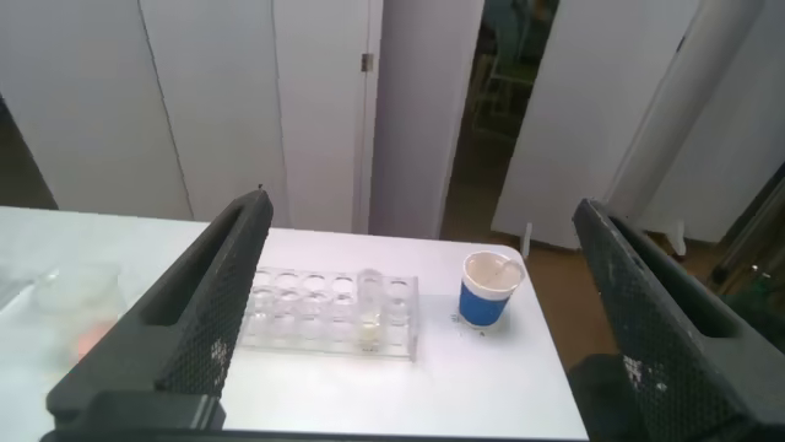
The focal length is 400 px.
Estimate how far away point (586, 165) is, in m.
1.528
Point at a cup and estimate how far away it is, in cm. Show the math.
Pixel: (494, 274)
Edges: (467, 322), (501, 255)
Apparent size = sqrt((501 - 467)^2 + (322 - 255)^2) = 75 px
True size: about 10.5 cm
Depth = focal length * true size / apparent size = 400 * 10.5 / 75 = 56.0 cm
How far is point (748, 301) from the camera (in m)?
1.329
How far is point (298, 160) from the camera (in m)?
1.363
